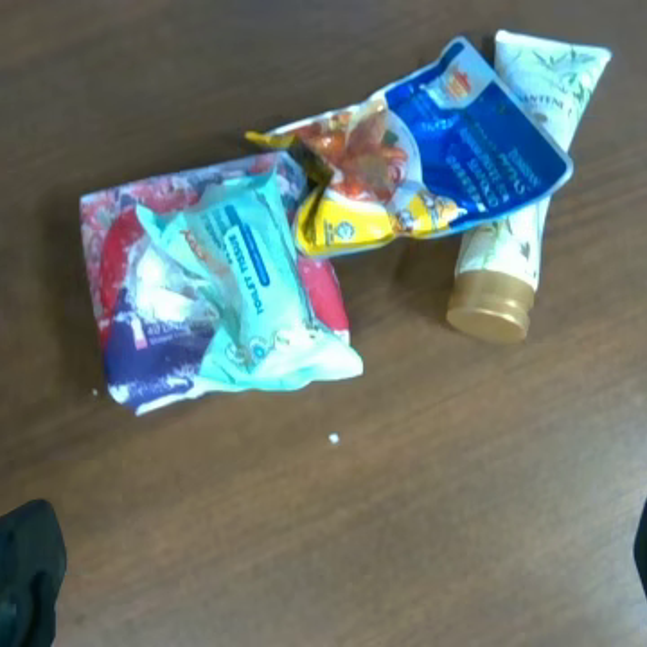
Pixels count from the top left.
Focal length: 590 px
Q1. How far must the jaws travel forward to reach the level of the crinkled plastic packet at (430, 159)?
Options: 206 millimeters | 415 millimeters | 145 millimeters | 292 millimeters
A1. 292 millimeters

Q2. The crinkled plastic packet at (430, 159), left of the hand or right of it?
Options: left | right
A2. right

